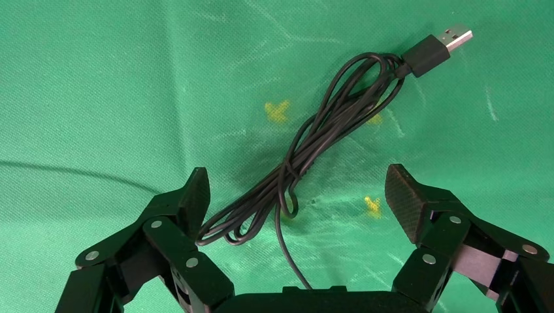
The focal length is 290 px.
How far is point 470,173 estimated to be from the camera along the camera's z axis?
17.5cm

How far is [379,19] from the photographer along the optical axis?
0.500 ft

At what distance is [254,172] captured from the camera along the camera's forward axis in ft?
0.557

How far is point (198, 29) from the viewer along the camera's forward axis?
0.151 metres

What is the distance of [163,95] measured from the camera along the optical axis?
0.520ft

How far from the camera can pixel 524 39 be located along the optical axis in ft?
0.518

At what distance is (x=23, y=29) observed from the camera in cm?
14.8

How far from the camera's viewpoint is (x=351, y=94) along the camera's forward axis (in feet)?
0.526

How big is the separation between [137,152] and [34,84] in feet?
0.212

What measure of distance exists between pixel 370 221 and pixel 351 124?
6.4 centimetres

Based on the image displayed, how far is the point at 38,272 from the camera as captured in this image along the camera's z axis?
0.182 meters

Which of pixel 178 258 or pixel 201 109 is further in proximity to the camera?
pixel 201 109

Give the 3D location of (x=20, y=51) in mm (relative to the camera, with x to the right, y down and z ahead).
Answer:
(-138, -58, 150)

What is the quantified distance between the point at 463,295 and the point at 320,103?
16.7 centimetres

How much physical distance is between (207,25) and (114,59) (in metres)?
0.054

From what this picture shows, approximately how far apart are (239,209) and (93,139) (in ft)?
0.307

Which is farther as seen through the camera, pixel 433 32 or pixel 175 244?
pixel 433 32

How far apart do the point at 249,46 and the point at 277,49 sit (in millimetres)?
16

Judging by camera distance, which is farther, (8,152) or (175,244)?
(8,152)

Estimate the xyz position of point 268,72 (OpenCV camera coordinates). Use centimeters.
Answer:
(-0.6, -4.8, 15.7)

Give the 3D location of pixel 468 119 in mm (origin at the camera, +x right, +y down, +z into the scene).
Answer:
(112, -24, 167)
